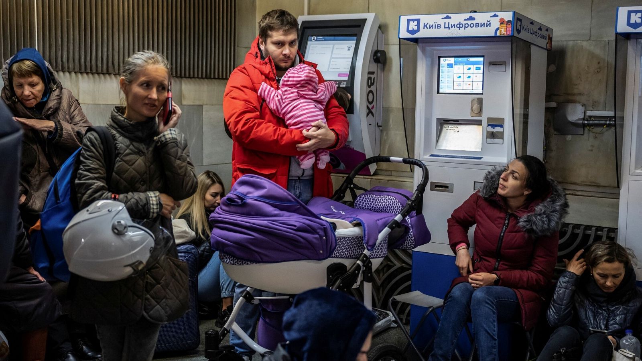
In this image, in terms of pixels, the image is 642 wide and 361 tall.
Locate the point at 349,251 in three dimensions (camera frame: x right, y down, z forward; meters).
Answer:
(0.13, 0.32, 3.01)

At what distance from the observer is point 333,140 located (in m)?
3.41

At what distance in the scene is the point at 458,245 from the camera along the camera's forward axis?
141 inches

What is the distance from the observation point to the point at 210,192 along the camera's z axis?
14.1ft

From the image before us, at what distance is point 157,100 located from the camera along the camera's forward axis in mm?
2369

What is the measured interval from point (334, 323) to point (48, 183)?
7.96 ft

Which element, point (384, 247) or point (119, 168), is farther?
point (384, 247)

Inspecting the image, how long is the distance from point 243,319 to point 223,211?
0.78 metres

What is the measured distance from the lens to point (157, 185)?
2.43m

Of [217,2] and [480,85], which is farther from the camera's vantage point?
[217,2]

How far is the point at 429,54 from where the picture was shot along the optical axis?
3.88 meters

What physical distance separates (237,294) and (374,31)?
6.93 ft

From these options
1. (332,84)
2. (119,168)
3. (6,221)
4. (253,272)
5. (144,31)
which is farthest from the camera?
(144,31)

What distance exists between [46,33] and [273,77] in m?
1.51

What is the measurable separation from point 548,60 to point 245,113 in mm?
2019

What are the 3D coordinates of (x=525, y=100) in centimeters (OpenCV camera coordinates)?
(115, -45, 370)

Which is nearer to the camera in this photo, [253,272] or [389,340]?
[253,272]

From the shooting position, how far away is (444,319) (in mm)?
3332

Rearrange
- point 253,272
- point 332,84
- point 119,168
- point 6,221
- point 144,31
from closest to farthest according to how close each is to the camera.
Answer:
point 6,221 < point 119,168 < point 253,272 < point 332,84 < point 144,31

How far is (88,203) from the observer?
2250 mm

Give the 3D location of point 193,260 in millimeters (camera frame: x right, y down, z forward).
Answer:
(-764, 482, 3951)

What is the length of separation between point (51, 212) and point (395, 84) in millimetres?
2892

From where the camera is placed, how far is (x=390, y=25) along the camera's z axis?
4.67 m
